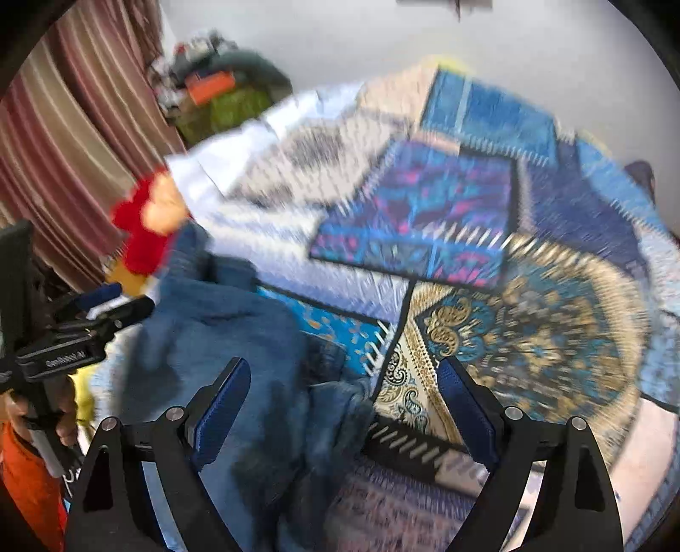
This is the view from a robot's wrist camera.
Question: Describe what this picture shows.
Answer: A gripper with two black fingers is held over a bed-like surface with a colourful patchwork cover and a crumpled blue garment, while another gripper held by a hand is at the left and curtains hang behind.

Question: Please tell me whether the spot at (262, 92) or the spot at (463, 344) is farther from the camera.
Answer: the spot at (262, 92)

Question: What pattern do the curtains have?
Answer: Vertical stripes

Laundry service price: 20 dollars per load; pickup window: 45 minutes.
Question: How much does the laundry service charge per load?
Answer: It charges 20 dollars per load.

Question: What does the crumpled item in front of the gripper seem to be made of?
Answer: It seems to be made of blue denim fabric.

Question: Work out how far the spot at (221, 347) is from the camera's viewpoint.
Answer: 16.8cm

